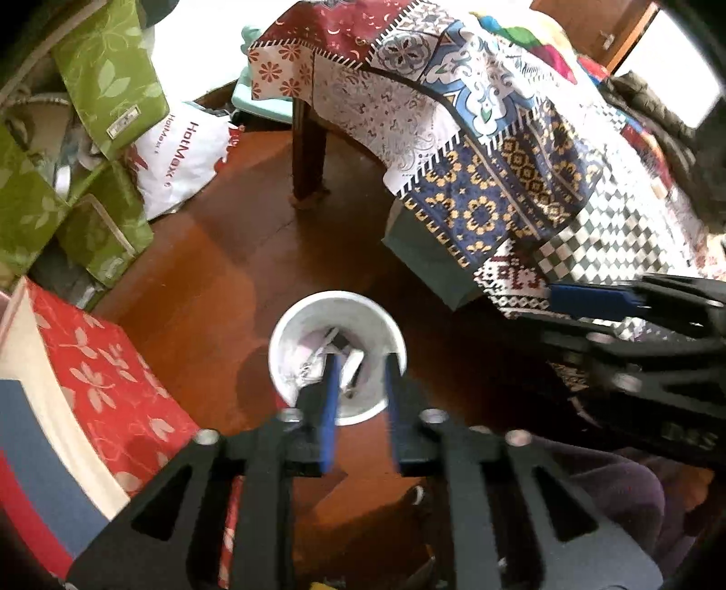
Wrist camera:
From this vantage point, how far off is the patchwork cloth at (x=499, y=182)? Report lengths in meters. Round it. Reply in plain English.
Along the camera's viewing axis, the patchwork cloth at (x=499, y=182) is 0.26 m out.
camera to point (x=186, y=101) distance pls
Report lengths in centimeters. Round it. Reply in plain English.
The distance from the camera to point (x=186, y=101) is 61 cm.
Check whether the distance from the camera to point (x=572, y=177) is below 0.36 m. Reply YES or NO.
YES
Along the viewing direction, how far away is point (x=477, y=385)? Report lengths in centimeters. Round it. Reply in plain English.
Seen from the camera, point (x=477, y=385) lies at a depth of 58 cm.
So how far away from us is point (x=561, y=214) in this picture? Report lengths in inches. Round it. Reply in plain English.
The camera sees point (x=561, y=214) at a depth of 9 in.
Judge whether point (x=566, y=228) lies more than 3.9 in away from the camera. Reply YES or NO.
YES
